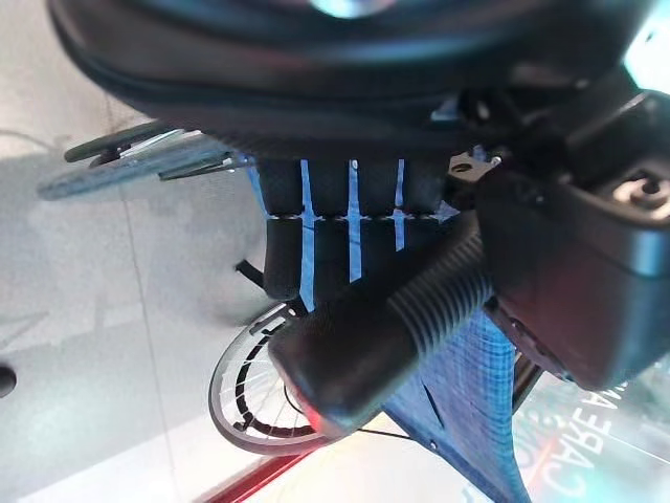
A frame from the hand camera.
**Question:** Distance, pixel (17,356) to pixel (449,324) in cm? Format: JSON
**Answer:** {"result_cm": 81.4}

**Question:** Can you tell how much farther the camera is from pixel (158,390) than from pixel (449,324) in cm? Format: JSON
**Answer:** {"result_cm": 66.1}

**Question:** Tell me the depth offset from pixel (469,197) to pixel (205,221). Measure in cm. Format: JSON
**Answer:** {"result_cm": 61.9}

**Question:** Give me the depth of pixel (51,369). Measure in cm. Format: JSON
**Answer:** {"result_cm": 61.1}

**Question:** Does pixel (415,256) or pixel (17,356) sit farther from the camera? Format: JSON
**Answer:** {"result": "pixel (17,356)"}

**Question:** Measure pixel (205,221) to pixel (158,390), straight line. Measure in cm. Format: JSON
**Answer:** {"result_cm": 41.0}

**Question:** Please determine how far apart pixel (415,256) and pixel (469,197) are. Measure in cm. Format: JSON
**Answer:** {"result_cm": 4.7}

